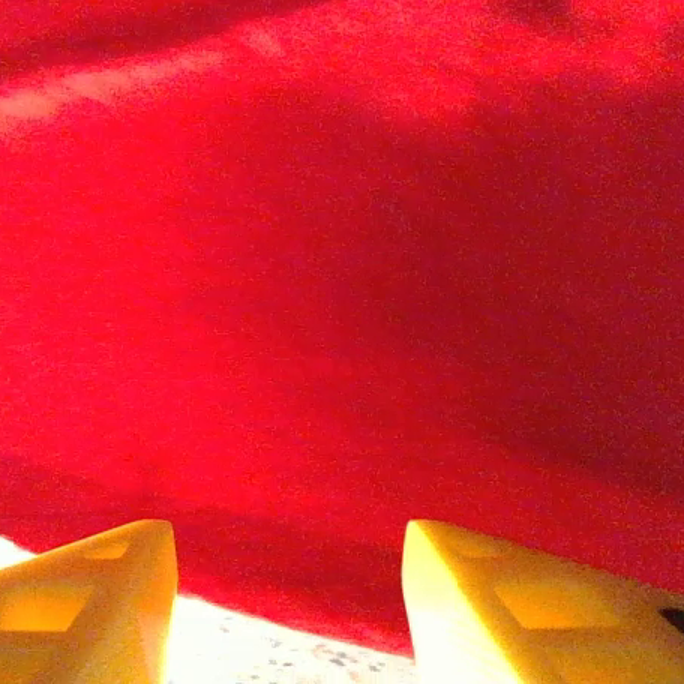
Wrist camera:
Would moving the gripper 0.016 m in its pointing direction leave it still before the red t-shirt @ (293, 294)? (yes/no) Yes.
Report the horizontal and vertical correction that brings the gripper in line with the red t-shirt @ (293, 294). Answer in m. Right 0.001 m, up 0.028 m.
